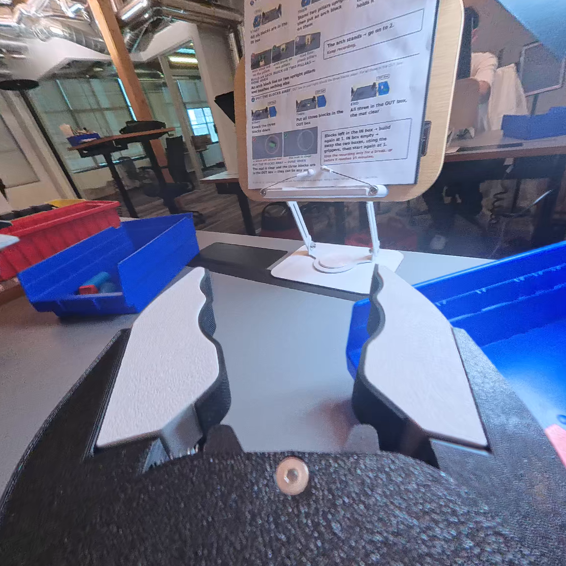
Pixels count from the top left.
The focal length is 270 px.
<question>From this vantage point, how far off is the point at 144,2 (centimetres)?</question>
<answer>336.3 cm</answer>
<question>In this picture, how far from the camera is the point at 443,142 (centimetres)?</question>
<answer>32.7 cm</answer>
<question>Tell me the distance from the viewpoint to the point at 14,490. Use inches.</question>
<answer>2.1 in</answer>
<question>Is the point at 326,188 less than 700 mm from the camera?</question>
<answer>yep</answer>
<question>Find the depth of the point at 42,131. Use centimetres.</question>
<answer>364.4 cm</answer>
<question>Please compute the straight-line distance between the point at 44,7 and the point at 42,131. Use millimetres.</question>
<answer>1804 mm</answer>
